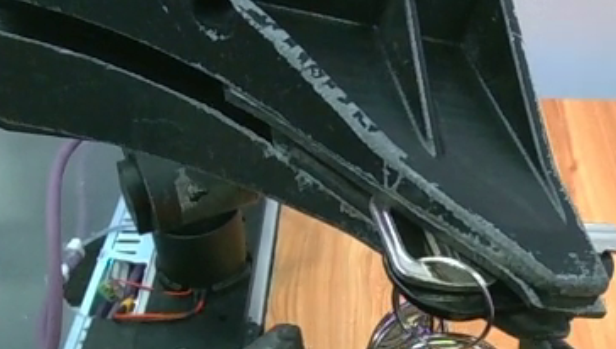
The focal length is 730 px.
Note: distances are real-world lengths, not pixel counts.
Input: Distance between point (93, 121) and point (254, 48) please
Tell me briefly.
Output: I'd say 4.1 centimetres.
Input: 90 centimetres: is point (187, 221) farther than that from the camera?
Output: Nope
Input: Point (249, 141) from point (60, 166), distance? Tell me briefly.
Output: I get 48.8 centimetres.
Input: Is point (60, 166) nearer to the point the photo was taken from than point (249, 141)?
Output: Nope
